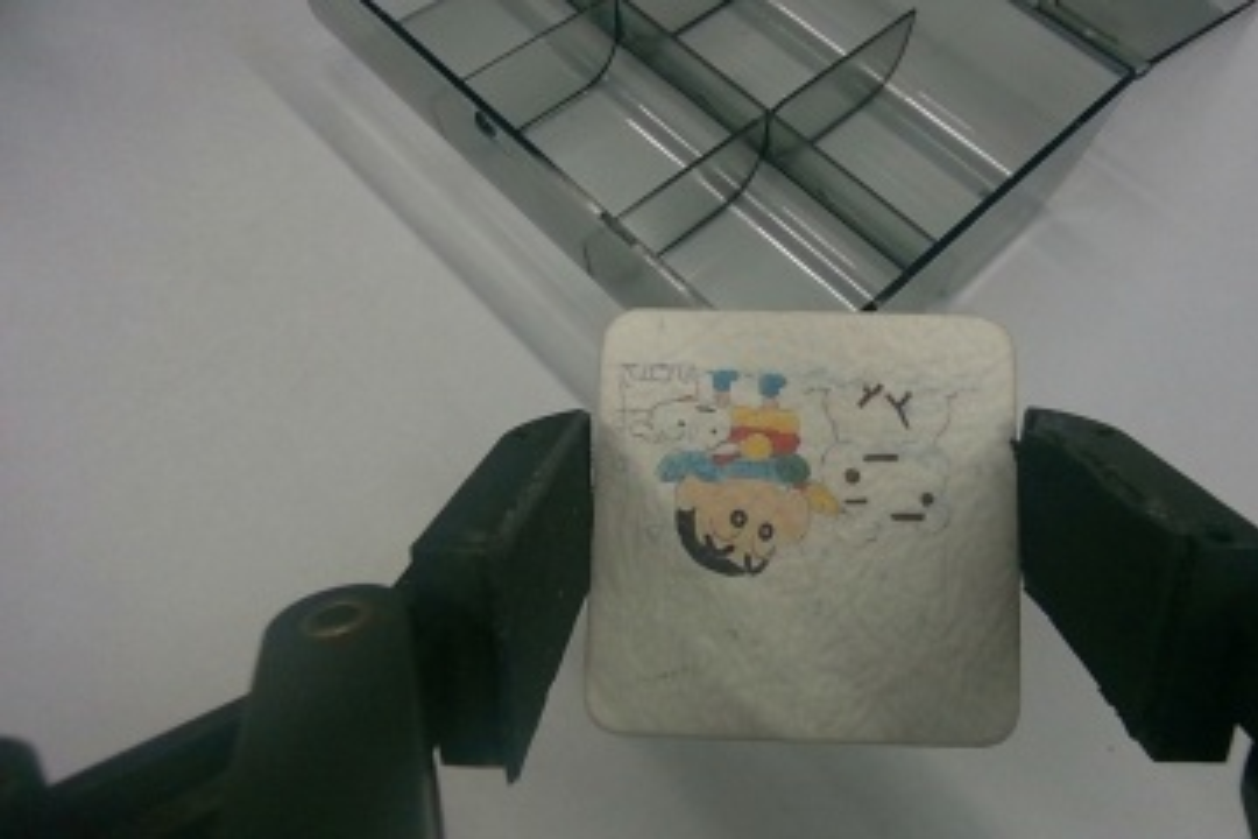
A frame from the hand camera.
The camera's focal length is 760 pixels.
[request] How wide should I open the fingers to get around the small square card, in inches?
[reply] 2.0 in
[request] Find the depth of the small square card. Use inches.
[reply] 3.7 in
